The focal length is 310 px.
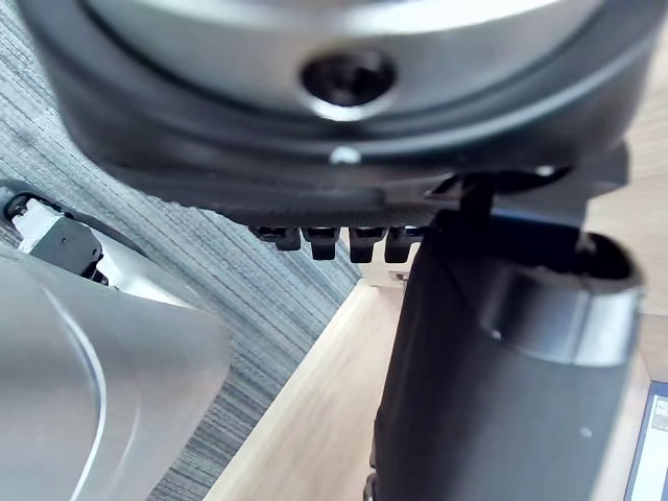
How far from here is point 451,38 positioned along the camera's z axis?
1.54 inches

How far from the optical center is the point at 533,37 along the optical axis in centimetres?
3.9

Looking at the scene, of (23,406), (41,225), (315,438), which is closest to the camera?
(23,406)

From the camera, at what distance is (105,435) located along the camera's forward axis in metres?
0.116

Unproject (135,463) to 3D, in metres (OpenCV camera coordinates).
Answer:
(-0.091, 0.084, 0.134)

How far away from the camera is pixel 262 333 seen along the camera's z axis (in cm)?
61.0

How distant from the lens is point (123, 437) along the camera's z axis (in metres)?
0.126

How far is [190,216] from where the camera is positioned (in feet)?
1.730

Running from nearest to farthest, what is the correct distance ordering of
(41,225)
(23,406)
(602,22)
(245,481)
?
(602,22) < (23,406) < (41,225) < (245,481)

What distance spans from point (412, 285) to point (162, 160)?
49mm

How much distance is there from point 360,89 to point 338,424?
2.226 feet

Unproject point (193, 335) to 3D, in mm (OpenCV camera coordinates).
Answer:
(-92, 40, 188)

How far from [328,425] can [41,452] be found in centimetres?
59.2

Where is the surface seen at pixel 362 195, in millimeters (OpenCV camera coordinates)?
(3, -14, 60)

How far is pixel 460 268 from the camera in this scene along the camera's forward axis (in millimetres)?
48

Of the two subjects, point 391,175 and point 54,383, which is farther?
point 54,383

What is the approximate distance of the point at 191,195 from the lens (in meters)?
0.062

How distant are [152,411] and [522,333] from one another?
16.3 centimetres

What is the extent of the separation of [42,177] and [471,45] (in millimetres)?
579

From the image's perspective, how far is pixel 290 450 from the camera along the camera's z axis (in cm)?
58.6

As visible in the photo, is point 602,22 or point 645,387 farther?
point 645,387

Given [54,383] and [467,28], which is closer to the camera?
[467,28]
